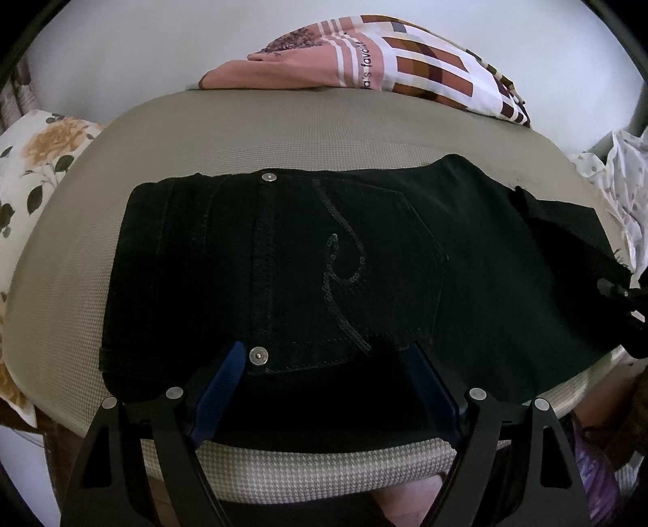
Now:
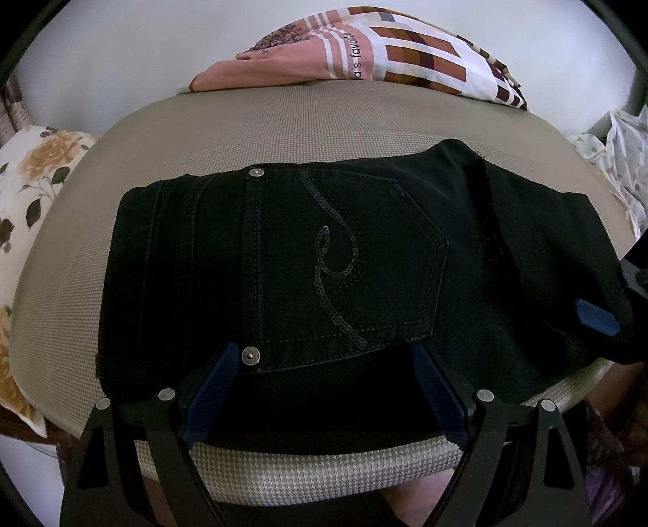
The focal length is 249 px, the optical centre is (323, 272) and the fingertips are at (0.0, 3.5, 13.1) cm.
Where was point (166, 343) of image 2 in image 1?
[175, 340]
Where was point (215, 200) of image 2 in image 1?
[228, 201]
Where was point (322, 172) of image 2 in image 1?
[333, 181]
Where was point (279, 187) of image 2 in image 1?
[291, 193]
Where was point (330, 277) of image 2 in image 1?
[338, 283]
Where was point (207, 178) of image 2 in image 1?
[220, 179]
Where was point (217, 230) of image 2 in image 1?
[230, 231]
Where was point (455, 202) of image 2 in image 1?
[456, 217]
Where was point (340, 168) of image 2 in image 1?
[350, 178]
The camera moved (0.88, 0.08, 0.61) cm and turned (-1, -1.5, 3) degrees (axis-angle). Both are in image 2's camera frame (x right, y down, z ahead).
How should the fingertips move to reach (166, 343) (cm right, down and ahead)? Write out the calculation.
In image 1: (175, 340)
Lens distortion: too large to triangulate
Depth by eye ≈ 11.0 cm
Right of the camera ≈ -8.4 cm
Down from the camera ≈ 3.8 cm
Offset = (right, down, depth) - fingertips = (-8.4, 3.8, 11.0) - (0.0, 3.5, 13.1) = (-8.4, 0.3, -2.1) cm
Is that point where the fingertips would close? no
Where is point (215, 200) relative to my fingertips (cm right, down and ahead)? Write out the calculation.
In image 1: (228, 201)
Lens distortion: too large to triangulate
Depth by eye ≈ 14.2 cm
Right of the camera ≈ -6.9 cm
Down from the camera ≈ -4.6 cm
Offset = (right, down, depth) - fingertips = (-6.9, -4.6, 14.2) - (0.0, 3.5, 13.1) = (-6.9, -8.1, 1.1) cm
Is that point where the fingertips would close? no
